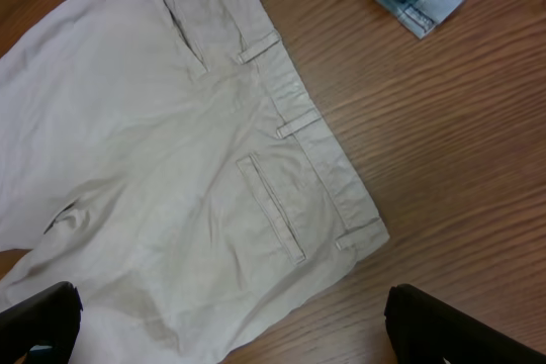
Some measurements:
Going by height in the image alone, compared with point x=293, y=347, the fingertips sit higher.
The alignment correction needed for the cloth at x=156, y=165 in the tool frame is 10.6 cm to the left and 9.4 cm down.
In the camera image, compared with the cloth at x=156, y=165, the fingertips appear lower.
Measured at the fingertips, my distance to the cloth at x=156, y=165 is 36.8 cm.
